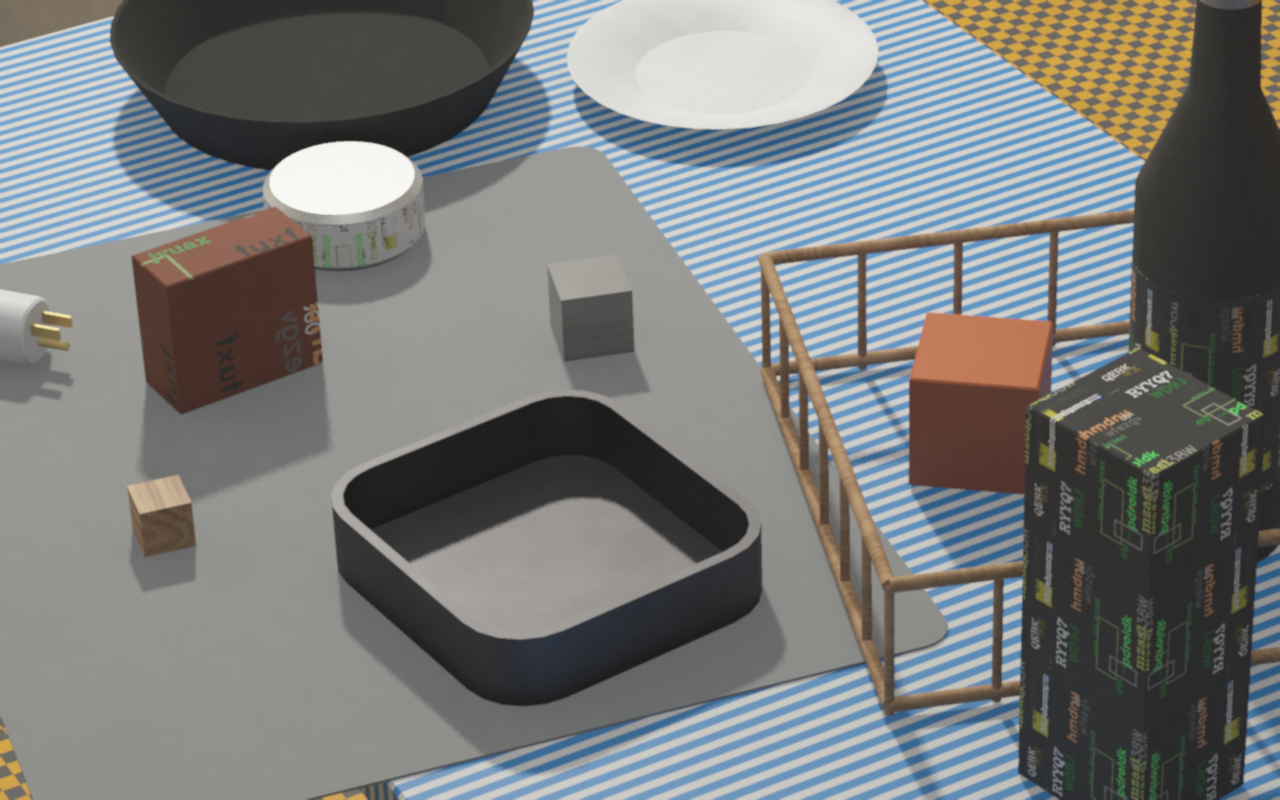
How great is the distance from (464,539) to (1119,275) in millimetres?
407

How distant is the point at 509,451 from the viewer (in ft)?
6.564

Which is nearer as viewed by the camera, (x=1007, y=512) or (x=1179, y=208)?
(x=1179, y=208)

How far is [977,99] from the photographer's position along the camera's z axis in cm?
231.5

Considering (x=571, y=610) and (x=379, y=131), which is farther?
(x=379, y=131)

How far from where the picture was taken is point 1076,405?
1.696 meters

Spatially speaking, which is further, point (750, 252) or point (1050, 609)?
point (750, 252)

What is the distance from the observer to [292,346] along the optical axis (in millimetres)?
2085

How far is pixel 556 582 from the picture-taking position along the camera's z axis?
6.326 ft

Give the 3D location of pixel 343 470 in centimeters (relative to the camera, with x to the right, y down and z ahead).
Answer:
(-14.5, 3.5, 201.9)

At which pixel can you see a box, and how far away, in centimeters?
(227, 309), 205.1 centimeters

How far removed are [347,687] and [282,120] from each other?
459 mm

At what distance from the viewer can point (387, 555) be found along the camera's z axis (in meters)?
1.891

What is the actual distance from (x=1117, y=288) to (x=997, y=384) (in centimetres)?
21.2

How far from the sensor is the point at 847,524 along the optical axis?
6.220 ft

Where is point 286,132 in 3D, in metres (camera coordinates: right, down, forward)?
(-0.192, -0.145, 2.235)

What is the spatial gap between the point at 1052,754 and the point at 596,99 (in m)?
0.642

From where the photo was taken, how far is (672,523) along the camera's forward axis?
6.450 feet
